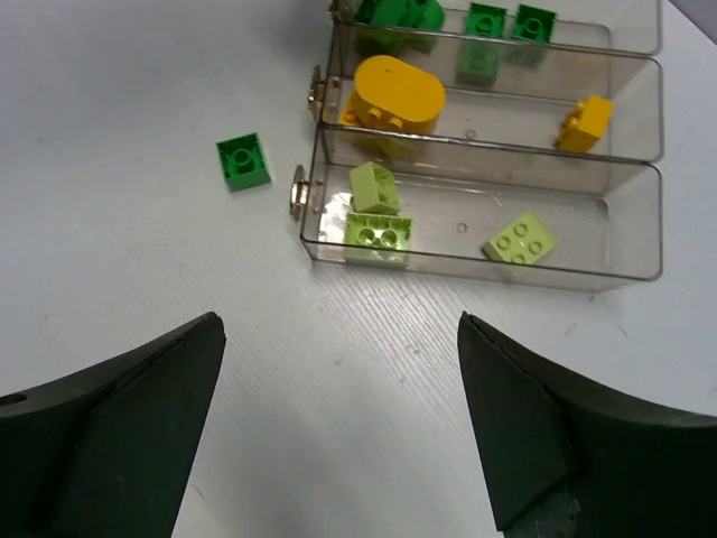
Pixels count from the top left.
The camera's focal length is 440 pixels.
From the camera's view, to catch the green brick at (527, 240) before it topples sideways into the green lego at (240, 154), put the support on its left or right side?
Left.
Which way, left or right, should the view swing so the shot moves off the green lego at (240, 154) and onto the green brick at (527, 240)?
Right.
